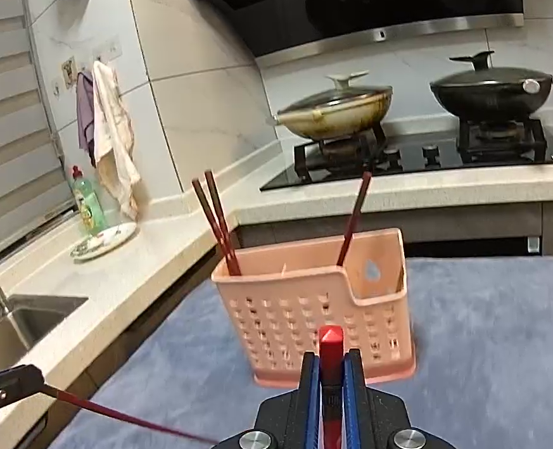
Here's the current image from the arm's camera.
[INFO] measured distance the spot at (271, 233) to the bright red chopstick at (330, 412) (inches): 32
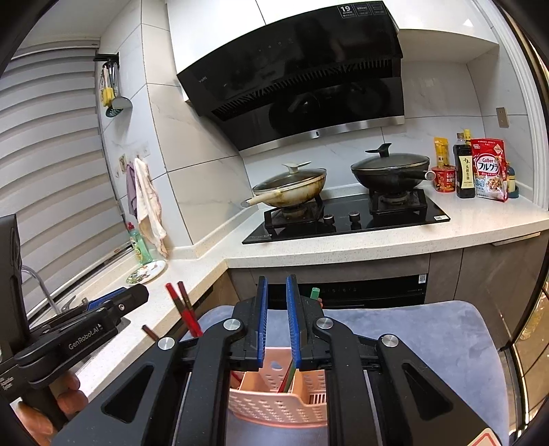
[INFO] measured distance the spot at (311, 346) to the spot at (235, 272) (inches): 28
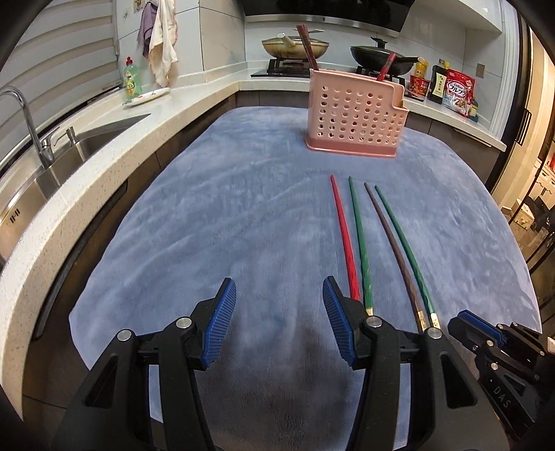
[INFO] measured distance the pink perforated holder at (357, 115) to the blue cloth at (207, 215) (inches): 11
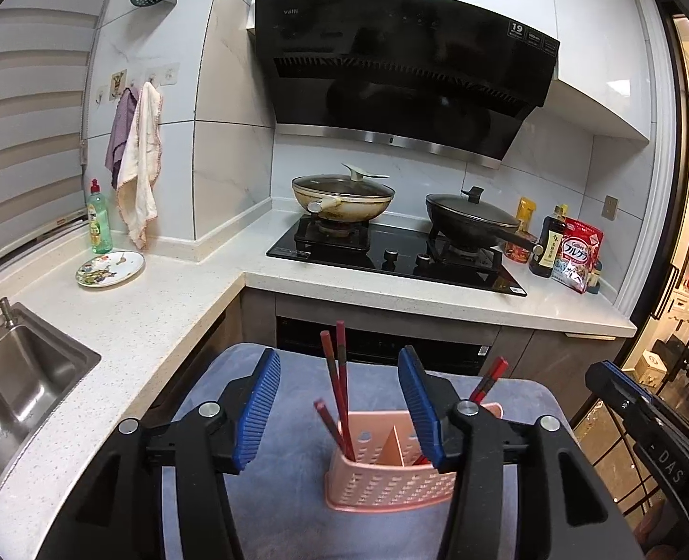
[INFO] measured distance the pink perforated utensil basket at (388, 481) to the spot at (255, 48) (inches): 43
